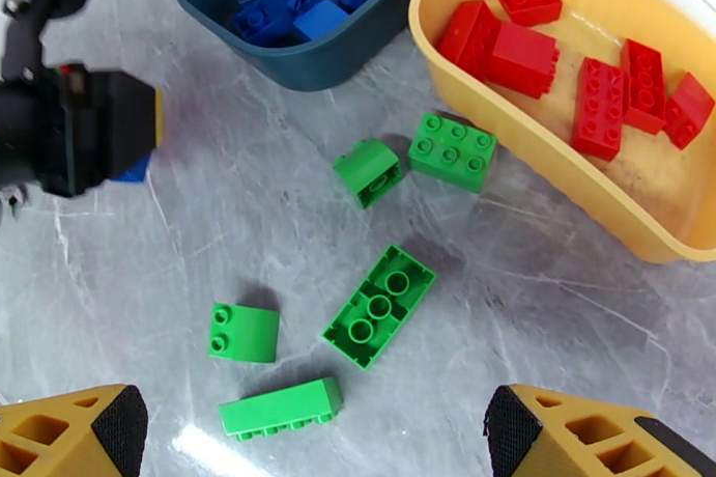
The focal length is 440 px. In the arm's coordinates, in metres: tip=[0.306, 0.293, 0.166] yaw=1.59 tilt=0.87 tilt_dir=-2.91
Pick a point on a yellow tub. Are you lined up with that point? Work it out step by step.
Yellow tub: at (510, 138)
Going straight down, the gripper lands at: (385, 380)
Error right in the image ≈ 0.082 m
Error up in the image ≈ 0.126 m
Image right, in the arm's axes = (cos(yaw), sin(yaw)) = (cos(1.59), sin(1.59)) = (-0.019, 1.000)
Image up, in the arm's axes = (-sin(yaw), cos(yaw)) = (-1.000, -0.019)
Move = error right * image right + error up * image up = 0.082 * (-0.019, 1.000) + 0.126 * (-1.000, -0.019) = (-0.128, 0.080) m
Goal = tip + move = (0.306, 0.293) + (-0.128, 0.080) = (0.178, 0.373) m
Distance to move = sqrt((-0.128)^2 + 0.080^2) = 0.151 m
Lined up (within 0.02 m)? 0.151 >= 0.02, so no
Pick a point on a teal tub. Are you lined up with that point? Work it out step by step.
Teal tub: at (322, 72)
Going straight down, the gripper lands at: (385, 380)
Error right in the image ≈ -0.024 m
Error up in the image ≈ 0.185 m
Image right, in the arm's axes = (cos(yaw), sin(yaw)) = (cos(1.59), sin(1.59)) = (-0.019, 1.000)
Image up, in the arm's axes = (-sin(yaw), cos(yaw)) = (-1.000, -0.019)
Move = error right * image right + error up * image up = -0.024 * (-0.019, 1.000) + 0.185 * (-1.000, -0.019) = (-0.185, -0.028) m
Goal = tip + move = (0.306, 0.293) + (-0.185, -0.028) = (0.121, 0.265) m
Distance to move = sqrt((-0.185)^2 + (-0.028)^2) = 0.187 m
Lined up (within 0.02 m)? 0.187 >= 0.02, so no
